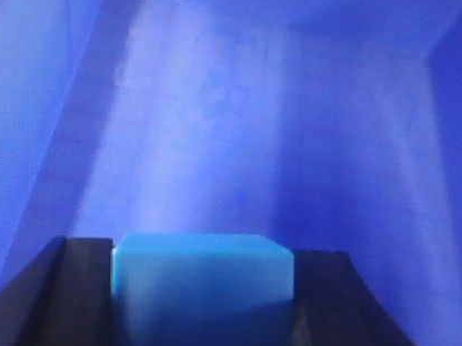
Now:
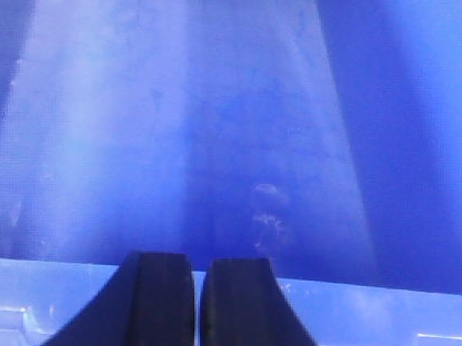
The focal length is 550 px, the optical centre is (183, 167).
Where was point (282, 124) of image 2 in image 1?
[382, 246]
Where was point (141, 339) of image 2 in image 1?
on the gripper
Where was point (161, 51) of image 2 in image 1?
[250, 142]
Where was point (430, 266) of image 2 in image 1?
out of view
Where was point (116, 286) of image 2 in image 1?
on the gripper
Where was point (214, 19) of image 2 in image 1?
[313, 102]
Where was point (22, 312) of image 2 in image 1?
out of view
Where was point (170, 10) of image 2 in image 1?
[264, 89]
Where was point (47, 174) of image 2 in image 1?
hidden
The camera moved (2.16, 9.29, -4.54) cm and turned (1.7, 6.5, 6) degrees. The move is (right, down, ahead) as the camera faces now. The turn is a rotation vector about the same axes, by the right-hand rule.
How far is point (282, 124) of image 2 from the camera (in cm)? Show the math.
In image 1: (382, 246)
Lens distortion: small
Corrected for the turn = (382, 246) rotated by (-1.7, -6.5, -6) degrees = (322, 242)
Parallax in y = 242 − 124 = 118 px
Pixels from centre = 242 − 167 = 75 px
Depth = (focal length × move down − pixels from centre × move ahead) / parallax = (550 × 9.29 − 75 × (-4.54)) / 118 = (5109.5 − (-340.5)) / 118 = 5450 / 118 = 46.2 cm
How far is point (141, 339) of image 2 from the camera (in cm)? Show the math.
In image 1: it moves with the camera, so can't triangulate
Depth ≈ 8.7 cm
